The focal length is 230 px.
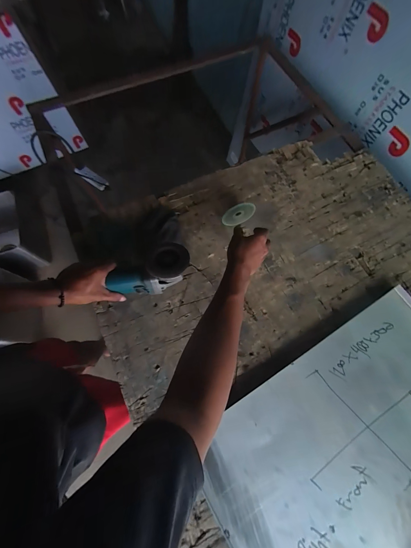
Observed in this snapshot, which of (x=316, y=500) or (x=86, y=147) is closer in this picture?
(x=316, y=500)

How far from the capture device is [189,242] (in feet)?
2.071

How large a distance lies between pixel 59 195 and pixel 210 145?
136.2 centimetres

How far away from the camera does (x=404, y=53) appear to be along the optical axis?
666mm

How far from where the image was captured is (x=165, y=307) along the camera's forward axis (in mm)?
571

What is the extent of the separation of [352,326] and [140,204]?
24.74 inches

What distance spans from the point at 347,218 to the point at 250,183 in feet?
0.948

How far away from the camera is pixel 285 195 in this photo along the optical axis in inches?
26.62

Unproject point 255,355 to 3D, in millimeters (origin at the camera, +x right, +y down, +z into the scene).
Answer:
(114, 185, 532)

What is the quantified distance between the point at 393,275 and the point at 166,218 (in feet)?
1.994

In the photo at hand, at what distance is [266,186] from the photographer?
27.03 inches

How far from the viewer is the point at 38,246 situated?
5.251 ft

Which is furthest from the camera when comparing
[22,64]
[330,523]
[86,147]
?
[86,147]

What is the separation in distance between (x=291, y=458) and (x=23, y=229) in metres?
1.864

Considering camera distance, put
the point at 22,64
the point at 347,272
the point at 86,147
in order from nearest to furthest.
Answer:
1. the point at 347,272
2. the point at 22,64
3. the point at 86,147

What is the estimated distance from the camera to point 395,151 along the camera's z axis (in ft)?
2.565

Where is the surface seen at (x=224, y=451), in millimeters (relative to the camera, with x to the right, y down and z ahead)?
(38, 358, 469)

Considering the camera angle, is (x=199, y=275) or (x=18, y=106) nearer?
(x=199, y=275)

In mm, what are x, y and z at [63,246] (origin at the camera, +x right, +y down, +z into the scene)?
(-984, -192, 1608)

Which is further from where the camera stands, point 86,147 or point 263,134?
point 86,147

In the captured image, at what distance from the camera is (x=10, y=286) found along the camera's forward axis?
412 mm

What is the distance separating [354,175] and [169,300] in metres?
0.658

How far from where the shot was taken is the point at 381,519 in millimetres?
434
